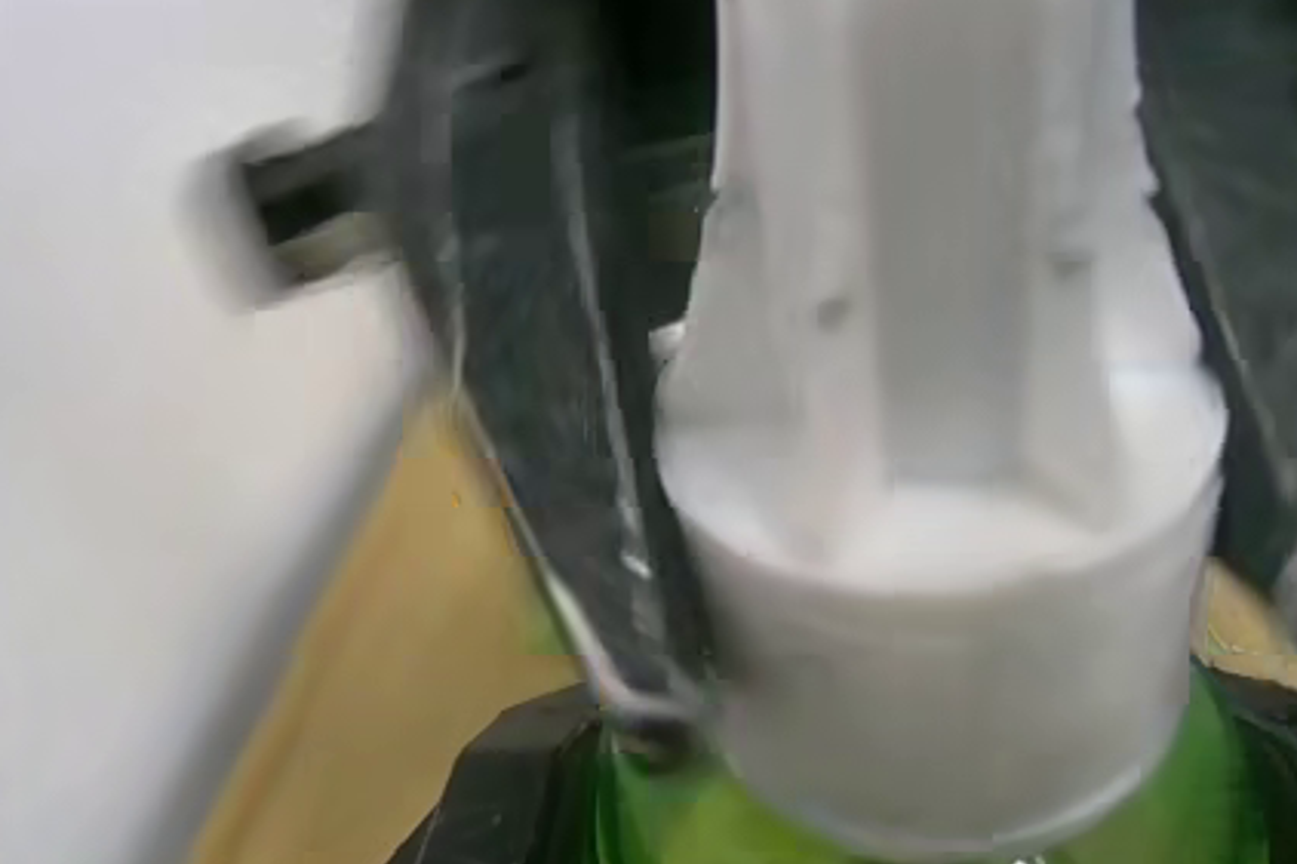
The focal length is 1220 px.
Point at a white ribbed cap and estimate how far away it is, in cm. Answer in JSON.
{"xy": [942, 422], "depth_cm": 5.4}
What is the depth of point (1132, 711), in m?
0.060
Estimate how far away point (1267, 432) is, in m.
0.069
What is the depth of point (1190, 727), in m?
0.069
